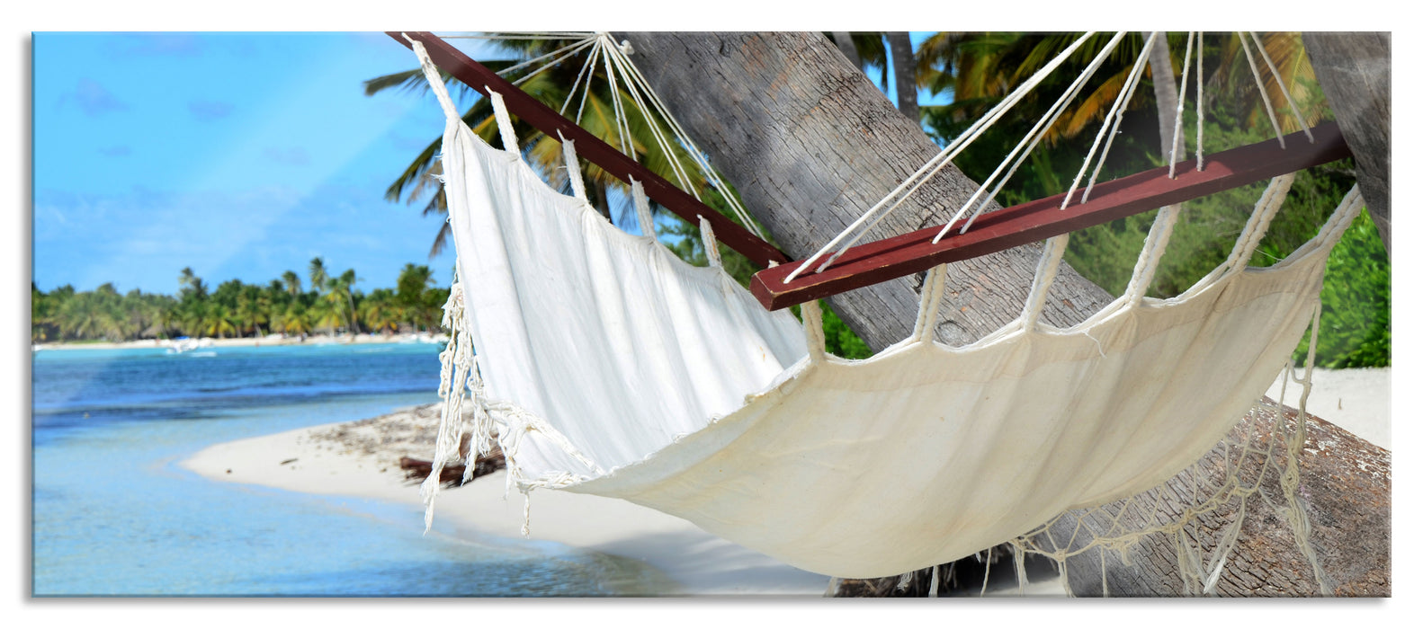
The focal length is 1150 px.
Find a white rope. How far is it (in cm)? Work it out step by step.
Position in the image: (934, 163)
Endpoints: (786, 280), (1093, 33)
Size in pixels = √((1093 - 786)² + (280 - 33)²) = 394 px
Actual size ≈ 55.9 cm
Distance from the camera = focal length · actual size / size in pixels = 1150 · 55.9 / 394 = 163.2 cm
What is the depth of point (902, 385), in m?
1.497
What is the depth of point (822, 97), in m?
2.169
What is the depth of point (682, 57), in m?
2.303
